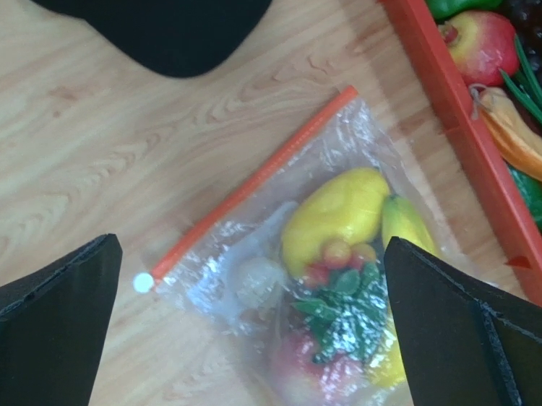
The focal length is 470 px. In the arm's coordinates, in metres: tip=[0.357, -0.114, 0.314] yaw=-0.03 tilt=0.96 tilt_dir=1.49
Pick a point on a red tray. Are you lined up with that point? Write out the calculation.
Red tray: at (413, 19)
Spot straight below the gripper: (234, 234)
Error right in the picture ~ 0.149 m
Error up in the picture ~ 0.184 m
Picture right, in the arm's axes = (cos(yaw), sin(yaw)) = (cos(-0.03), sin(-0.03)) = (1.000, -0.030)
Picture up, in the arm's axes = (-sin(yaw), cos(yaw)) = (0.030, 1.000)
Move = error right * picture right + error up * picture up = 0.149 * (1.000, -0.030) + 0.184 * (0.030, 1.000) = (0.155, 0.180) m
Goal = tip + move = (0.357, -0.114) + (0.155, 0.180) = (0.512, 0.066) m
Length of the move = sqrt(0.155**2 + 0.180**2) = 0.238 m
Lined up (within 0.02 m)? 0.238 >= 0.02, so no
